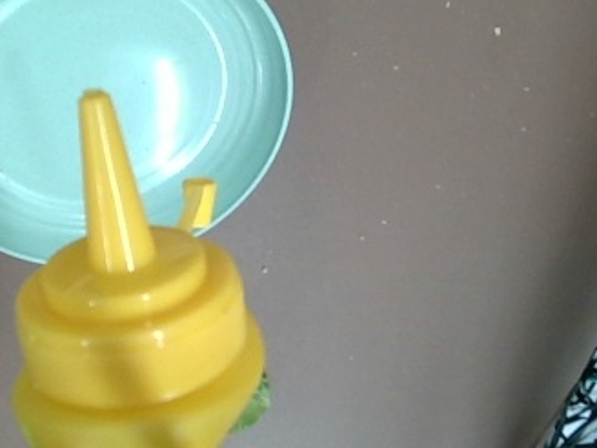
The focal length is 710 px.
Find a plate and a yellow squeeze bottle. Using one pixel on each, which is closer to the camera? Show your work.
Plate: pixel (133, 15), depth ≈ 35.0 cm
Yellow squeeze bottle: pixel (139, 332), depth ≈ 10.6 cm
Depths: 10.6 < 35.0
Closer to the camera: yellow squeeze bottle
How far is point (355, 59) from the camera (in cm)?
41.8
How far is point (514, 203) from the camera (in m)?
0.554
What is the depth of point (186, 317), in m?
0.108
